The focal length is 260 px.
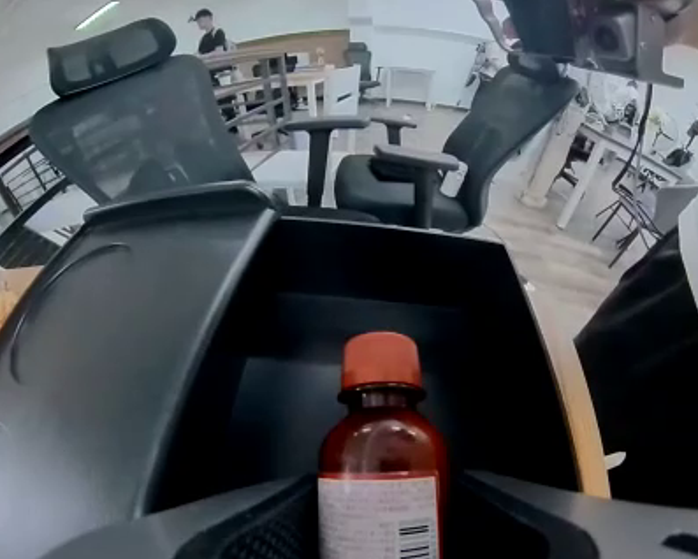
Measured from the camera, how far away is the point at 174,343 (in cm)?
7.7

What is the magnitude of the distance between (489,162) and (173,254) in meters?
0.955

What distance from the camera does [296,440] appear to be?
0.342ft

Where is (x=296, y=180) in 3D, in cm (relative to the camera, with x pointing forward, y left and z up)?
(122.7, 24.3, 46.0)

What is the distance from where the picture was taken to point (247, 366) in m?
0.131

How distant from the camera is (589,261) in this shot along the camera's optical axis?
1377 mm

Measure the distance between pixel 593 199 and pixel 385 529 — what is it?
3374 mm

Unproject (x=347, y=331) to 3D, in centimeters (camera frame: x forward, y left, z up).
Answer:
(14.7, 0.1, -2.9)

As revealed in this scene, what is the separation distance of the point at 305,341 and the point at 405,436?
8.5 centimetres

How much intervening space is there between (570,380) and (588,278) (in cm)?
171.8

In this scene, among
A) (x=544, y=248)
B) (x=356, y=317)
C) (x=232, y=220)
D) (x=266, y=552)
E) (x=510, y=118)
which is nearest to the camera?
(x=266, y=552)

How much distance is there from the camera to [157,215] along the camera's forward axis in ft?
0.435

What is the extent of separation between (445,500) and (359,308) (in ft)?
0.368

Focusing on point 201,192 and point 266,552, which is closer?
point 266,552

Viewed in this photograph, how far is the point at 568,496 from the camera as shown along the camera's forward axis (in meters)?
0.037

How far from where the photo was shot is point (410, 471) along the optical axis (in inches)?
2.41

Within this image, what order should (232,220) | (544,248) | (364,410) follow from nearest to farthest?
1. (364,410)
2. (232,220)
3. (544,248)

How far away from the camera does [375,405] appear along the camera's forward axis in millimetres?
79

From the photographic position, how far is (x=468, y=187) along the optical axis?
2.929 feet

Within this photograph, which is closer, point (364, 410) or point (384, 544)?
point (384, 544)

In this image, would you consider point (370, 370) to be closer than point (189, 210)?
Yes

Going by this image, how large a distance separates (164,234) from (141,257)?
0.053 ft

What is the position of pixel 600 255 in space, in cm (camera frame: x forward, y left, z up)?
(143.1, -174.9, 26.3)
